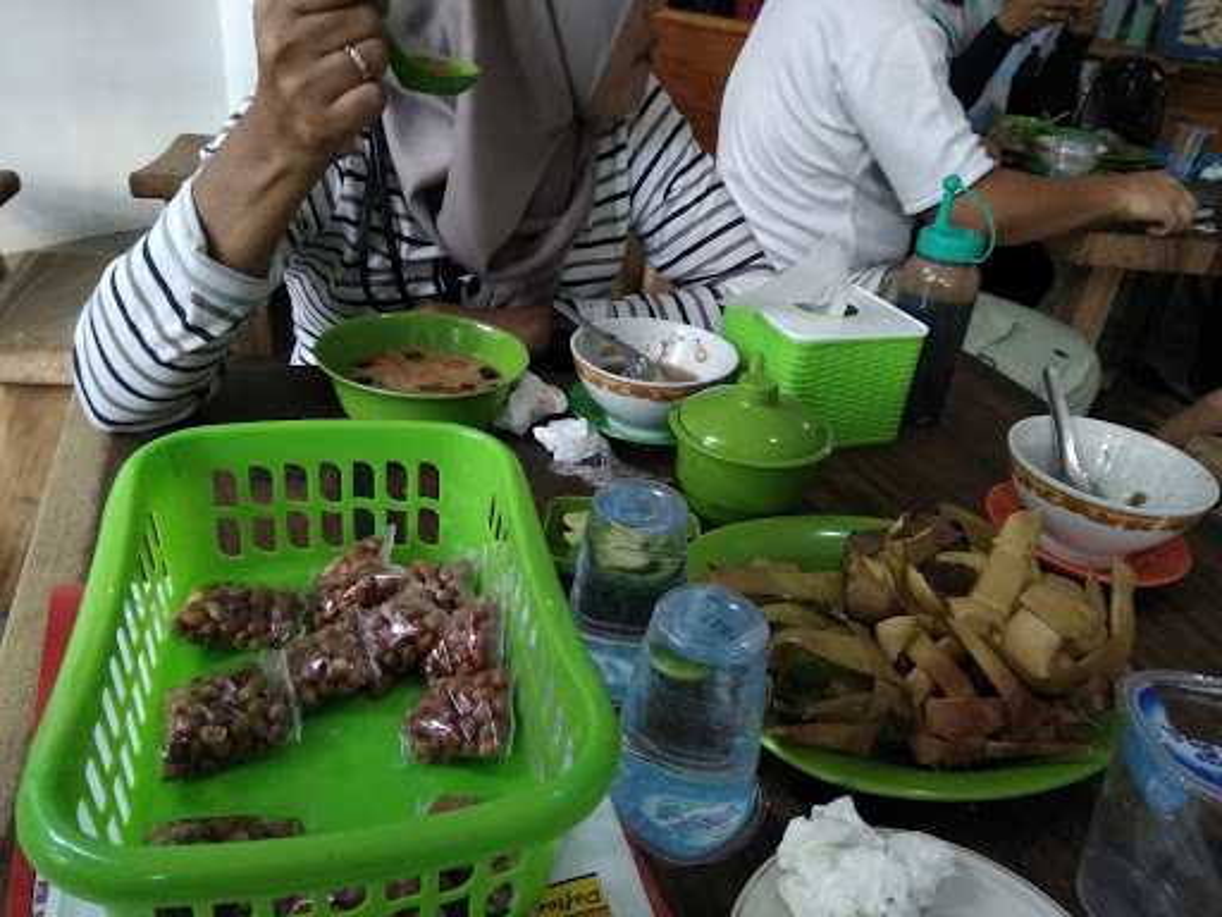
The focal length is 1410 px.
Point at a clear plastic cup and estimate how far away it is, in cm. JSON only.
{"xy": [695, 727], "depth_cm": 60.9}
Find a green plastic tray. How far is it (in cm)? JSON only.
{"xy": [869, 770], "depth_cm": 63.4}
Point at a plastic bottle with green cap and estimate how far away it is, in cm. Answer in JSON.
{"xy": [941, 297], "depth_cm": 96.4}
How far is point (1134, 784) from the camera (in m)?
0.598
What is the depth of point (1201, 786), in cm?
56.9
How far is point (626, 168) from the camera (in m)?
1.265
